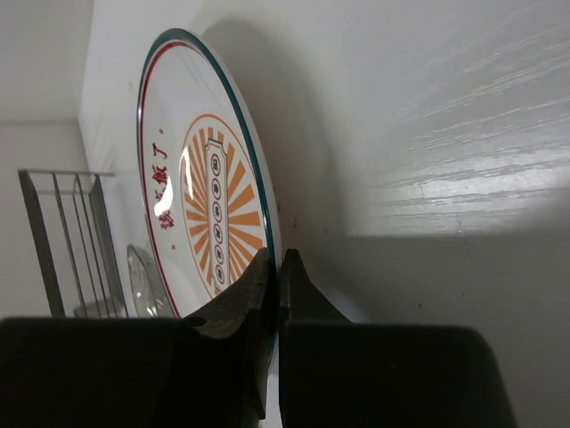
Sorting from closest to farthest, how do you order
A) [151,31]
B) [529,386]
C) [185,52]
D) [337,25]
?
[529,386] < [337,25] < [185,52] < [151,31]

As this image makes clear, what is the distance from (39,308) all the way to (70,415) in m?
0.938

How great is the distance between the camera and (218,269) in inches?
8.42

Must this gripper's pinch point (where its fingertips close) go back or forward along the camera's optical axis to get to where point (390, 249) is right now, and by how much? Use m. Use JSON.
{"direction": "back", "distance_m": 0.036}

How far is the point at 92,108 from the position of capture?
24.20 inches

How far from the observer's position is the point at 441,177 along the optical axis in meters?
0.095

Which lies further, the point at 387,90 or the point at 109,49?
the point at 109,49

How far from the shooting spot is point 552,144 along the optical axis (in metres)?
0.072

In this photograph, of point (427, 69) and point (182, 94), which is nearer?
point (427, 69)

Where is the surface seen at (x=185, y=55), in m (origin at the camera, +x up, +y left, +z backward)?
(0.078, 0.054, -0.174)

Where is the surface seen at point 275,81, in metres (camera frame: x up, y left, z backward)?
(0.056, 0.007, -0.149)

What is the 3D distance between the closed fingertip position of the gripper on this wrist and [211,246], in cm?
8.0

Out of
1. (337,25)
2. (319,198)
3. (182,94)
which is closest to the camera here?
(337,25)

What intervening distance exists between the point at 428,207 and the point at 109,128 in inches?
20.90

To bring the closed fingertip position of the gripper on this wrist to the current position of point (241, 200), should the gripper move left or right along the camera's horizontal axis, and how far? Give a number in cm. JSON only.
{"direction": "left", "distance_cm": 1.9}

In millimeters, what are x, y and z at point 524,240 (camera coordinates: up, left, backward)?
(-7, -54, -80)

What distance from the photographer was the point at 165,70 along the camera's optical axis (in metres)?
0.197

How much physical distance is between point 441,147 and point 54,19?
0.554 meters

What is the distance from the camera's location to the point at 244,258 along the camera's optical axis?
7.14 inches

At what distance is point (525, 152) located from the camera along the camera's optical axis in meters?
0.077

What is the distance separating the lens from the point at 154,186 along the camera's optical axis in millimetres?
262

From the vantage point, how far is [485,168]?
8.5 centimetres

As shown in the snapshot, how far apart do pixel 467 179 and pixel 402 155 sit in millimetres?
21

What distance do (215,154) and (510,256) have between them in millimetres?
147

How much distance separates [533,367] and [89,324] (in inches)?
3.78

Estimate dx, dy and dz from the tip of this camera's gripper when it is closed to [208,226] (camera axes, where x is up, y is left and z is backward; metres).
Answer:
(0.010, 0.046, -0.065)

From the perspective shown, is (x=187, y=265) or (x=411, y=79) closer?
(x=411, y=79)
